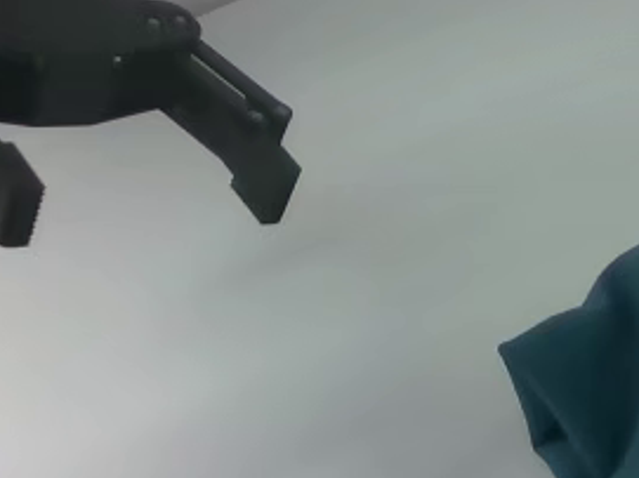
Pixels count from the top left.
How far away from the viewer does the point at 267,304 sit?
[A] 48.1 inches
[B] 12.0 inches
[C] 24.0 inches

[C]

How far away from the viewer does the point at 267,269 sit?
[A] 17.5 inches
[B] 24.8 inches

[B]

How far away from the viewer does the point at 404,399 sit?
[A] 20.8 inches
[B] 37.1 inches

[A]

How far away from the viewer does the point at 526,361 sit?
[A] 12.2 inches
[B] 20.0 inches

[B]

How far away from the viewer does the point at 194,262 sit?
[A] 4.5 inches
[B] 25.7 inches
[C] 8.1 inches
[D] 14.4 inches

[B]

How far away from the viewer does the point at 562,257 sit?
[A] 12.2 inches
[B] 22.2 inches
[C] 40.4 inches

[B]

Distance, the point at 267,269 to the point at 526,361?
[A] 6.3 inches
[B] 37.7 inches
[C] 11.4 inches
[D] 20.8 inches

[A]

